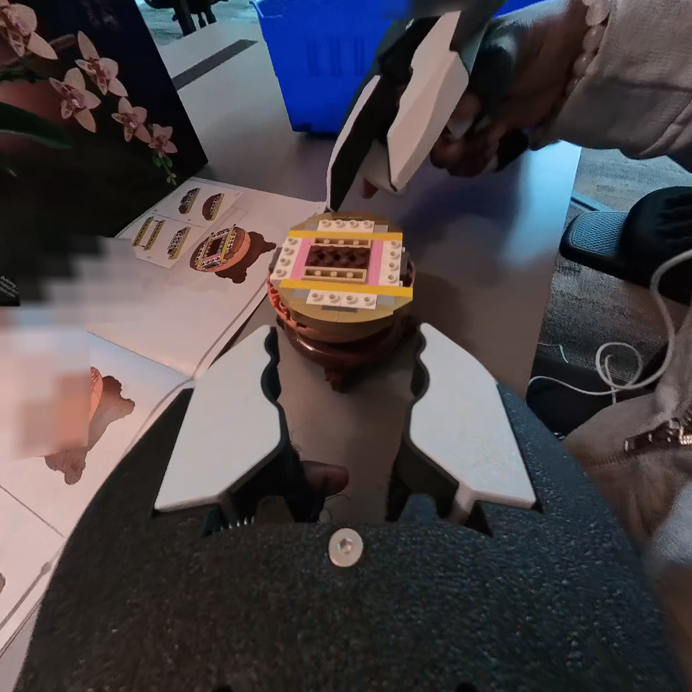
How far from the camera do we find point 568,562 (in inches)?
2.00

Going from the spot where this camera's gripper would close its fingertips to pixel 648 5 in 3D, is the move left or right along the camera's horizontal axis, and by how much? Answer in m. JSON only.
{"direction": "right", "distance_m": 0.165}

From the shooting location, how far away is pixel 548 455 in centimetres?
6.8

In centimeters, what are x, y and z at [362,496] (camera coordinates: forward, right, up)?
(15.1, 0.9, -7.8)

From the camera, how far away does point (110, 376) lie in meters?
0.189

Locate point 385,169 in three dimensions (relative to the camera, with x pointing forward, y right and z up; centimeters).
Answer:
(19.5, 2.6, 11.8)

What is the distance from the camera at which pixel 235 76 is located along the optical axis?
18.39 inches

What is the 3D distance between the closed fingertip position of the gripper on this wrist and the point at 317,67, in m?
0.295

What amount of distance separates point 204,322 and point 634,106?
32.0 centimetres

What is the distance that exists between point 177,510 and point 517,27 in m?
0.258

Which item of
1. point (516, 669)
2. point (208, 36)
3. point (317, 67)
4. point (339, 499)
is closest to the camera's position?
point (516, 669)

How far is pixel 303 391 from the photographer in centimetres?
18.3

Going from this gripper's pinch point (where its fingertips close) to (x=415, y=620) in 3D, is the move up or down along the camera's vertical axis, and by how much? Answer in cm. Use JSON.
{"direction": "down", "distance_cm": 4.8}

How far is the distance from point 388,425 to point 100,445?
0.552ft

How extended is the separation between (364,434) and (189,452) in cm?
11.1

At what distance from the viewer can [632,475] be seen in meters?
0.126

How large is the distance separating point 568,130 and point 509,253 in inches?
3.37

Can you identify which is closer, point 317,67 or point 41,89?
point 41,89

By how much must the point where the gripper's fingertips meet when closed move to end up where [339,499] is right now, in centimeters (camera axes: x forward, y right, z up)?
(0.7, -0.3, -8.8)

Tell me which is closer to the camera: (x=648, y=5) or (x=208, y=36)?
(x=648, y=5)

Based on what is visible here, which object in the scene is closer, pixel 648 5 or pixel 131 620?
pixel 131 620

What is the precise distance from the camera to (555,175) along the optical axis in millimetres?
275

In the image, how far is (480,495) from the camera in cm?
6.1

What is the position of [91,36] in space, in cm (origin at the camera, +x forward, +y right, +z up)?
(21.3, -18.7, 22.7)

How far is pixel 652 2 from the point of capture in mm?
158

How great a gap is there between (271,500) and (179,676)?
1.01 inches

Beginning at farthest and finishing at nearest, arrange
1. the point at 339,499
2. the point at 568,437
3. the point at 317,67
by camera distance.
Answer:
the point at 317,67 → the point at 568,437 → the point at 339,499
